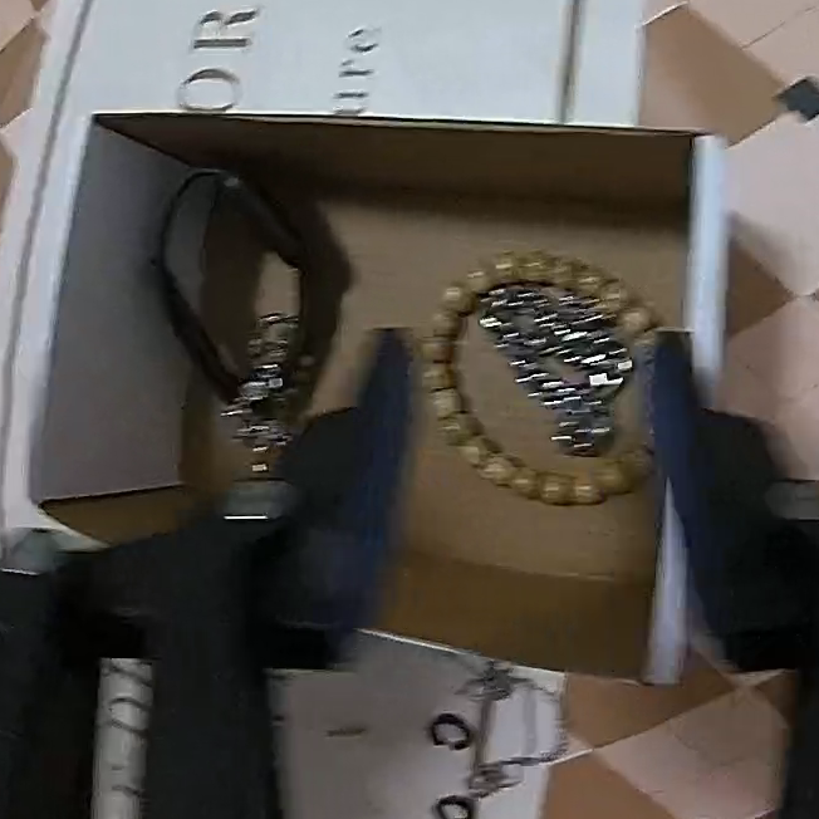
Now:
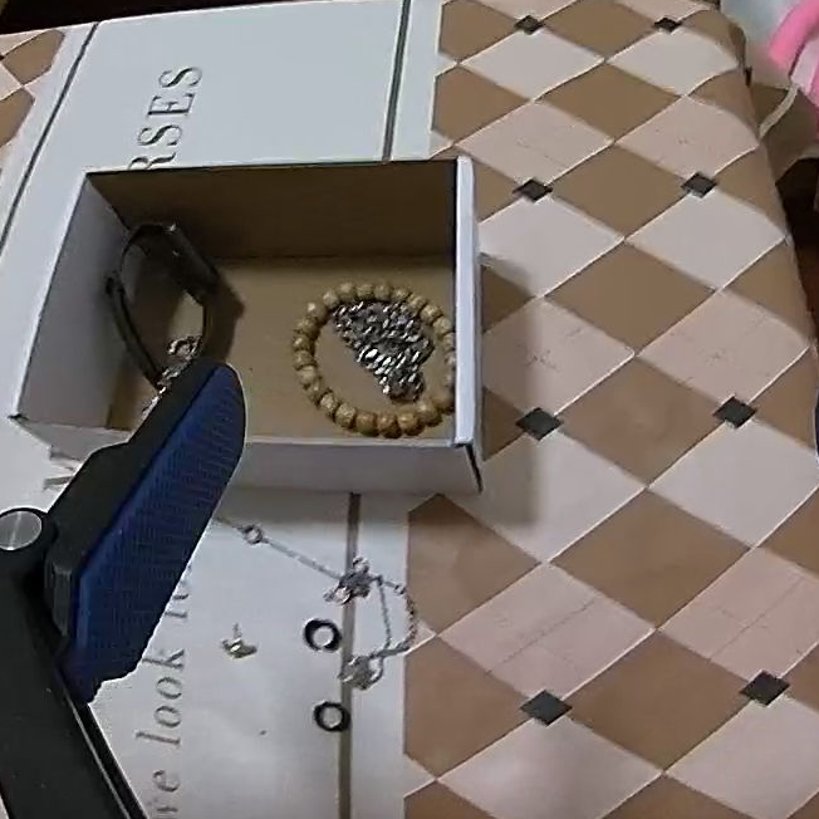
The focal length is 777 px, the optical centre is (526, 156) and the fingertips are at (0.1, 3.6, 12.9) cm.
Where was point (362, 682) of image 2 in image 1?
[493, 784]
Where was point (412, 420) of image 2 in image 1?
[594, 489]
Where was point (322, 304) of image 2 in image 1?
[468, 288]
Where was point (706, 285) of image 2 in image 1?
out of view
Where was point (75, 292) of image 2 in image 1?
[101, 281]
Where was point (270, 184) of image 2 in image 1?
[402, 135]
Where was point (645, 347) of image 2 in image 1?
out of view
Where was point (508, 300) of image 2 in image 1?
[757, 297]
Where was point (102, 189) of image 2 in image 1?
[129, 133]
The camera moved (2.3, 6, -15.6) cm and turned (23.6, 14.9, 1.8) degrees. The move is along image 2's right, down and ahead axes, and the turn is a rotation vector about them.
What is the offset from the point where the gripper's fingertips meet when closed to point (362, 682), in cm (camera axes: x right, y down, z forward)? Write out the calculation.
Match in image 1: (493, 784)
Lens distortion: too large to triangulate
Depth ~ 24.0 cm
Right of the camera ~ -6.2 cm
Down from the camera ~ 19.9 cm
Offset = (right, down, depth) - fingertips = (-6.2, 19.9, 24.0) - (0.1, 3.6, 12.9) = (-6.3, 16.3, 11.1) cm
Between the fingers? no
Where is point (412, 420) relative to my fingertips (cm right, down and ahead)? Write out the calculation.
Match in image 1: (594, 489)
Lens distortion: large, but it mostly cancels out here
Without the rotation = (594, 489) rotated by (-23.6, -14.9, -1.8) degrees = (396, 992)
Shift in y = 992 - 420 = 572 px
Pixels from centre = 992 - 156 = 836 px
Depth = (focal length * move down - pixels from centre * move ahead) / shift = (777 * 6 - 836 * (-15.6)) / 572 = (4662 - (-13041.6)) / 572 = 17703.6 / 572 = 31.0 cm
Right of the camera ~ -4.8 cm
Down from the camera ~ 11.0 cm
Offset = (right, down, depth) - fingertips = (-4.8, 11.0, 31.0) - (0.1, 3.6, 12.9) = (-4.9, 7.4, 18.1) cm
Between the fingers? no
